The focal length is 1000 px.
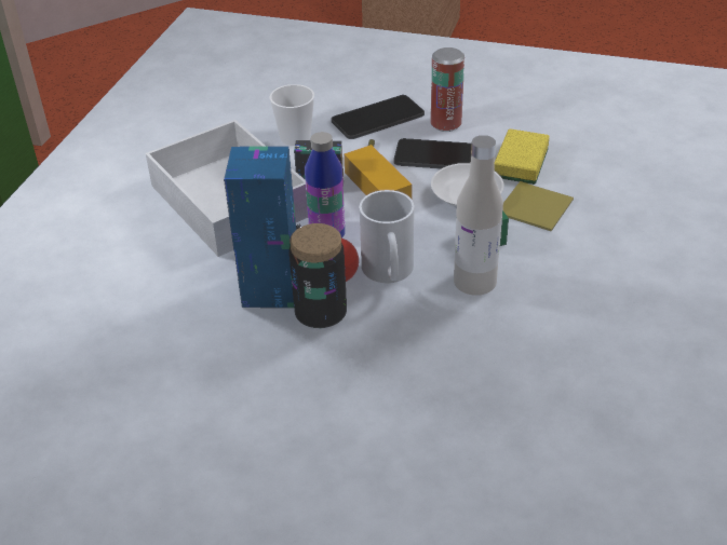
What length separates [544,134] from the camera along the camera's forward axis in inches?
63.43

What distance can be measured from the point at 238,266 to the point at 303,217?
0.717 feet

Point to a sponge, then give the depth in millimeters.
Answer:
[522,155], 1567 millimeters

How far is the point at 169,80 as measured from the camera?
182.9 centimetres

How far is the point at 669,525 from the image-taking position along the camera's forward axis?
108.2cm

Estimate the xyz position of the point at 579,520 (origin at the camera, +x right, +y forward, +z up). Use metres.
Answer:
(0.235, 1.088, -0.270)

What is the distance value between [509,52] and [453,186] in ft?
1.478

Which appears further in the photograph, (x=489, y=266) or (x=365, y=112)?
(x=365, y=112)

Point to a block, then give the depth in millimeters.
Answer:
[374,172], 1529 millimeters

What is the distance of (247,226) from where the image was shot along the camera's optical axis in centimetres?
126.4

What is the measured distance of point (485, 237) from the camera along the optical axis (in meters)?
1.301

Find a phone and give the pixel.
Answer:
(377, 117)

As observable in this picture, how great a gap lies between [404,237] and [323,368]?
214mm

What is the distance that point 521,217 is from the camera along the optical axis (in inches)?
58.51

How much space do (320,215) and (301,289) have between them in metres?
0.180

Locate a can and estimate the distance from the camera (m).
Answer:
(447,89), 1.617 m

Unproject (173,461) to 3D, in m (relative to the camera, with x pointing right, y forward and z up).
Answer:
(-0.221, 1.163, -0.220)

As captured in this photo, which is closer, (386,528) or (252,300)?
(386,528)

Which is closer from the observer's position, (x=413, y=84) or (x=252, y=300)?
(x=252, y=300)

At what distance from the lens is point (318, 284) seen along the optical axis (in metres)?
1.265

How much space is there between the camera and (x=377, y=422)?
1200mm
